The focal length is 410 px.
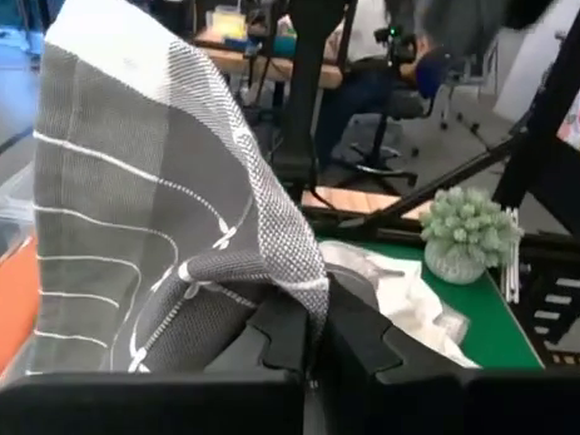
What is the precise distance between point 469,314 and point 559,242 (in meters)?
0.284

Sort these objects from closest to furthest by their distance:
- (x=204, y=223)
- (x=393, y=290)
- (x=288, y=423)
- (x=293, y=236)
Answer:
(x=288, y=423)
(x=293, y=236)
(x=204, y=223)
(x=393, y=290)

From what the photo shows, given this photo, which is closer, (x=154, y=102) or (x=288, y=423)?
(x=288, y=423)

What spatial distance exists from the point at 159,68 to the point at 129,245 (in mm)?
62

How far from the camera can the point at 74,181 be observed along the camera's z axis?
0.421ft

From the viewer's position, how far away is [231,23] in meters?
2.218

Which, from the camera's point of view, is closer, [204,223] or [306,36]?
[204,223]

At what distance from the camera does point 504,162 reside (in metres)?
0.670

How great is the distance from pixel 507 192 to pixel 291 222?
66.0cm

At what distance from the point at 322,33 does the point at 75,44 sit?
0.472 metres

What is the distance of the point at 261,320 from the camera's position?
0.246 feet

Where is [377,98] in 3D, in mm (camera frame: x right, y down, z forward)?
(438, -601, 2084)

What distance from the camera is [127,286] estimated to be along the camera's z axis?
0.480 feet

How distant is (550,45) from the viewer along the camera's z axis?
358.0 centimetres

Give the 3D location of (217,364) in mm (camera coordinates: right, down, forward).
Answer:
(-11, 22, 60)

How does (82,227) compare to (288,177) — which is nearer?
(82,227)

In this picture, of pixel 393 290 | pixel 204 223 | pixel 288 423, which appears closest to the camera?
pixel 288 423

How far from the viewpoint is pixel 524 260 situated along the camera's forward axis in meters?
0.708

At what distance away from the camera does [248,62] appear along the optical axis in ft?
5.885

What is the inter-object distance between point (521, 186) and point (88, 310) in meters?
0.669

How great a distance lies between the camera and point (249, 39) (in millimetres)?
1861

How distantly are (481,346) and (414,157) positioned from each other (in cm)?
276.7

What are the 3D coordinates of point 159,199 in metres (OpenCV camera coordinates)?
(-0.043, -0.006, 0.131)
